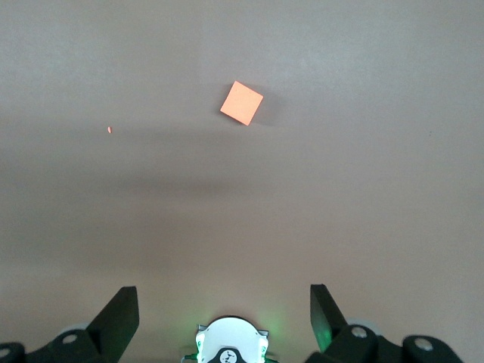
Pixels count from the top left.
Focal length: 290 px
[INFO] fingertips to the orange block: 427 mm
